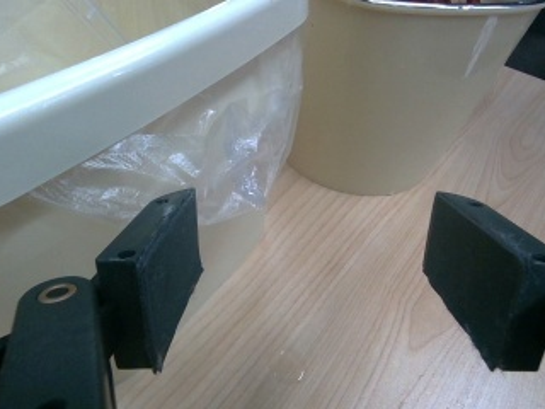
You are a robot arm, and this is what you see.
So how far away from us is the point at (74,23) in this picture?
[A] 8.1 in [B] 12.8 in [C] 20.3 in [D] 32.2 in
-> A
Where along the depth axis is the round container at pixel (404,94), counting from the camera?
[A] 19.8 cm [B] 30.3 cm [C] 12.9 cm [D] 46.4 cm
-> A
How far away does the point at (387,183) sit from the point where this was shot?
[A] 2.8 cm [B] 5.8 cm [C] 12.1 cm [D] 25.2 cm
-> D
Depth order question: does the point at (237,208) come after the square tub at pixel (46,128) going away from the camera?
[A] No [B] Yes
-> B
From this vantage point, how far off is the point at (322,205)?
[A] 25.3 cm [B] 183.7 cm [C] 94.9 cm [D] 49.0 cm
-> A
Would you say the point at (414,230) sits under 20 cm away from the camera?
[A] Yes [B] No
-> B
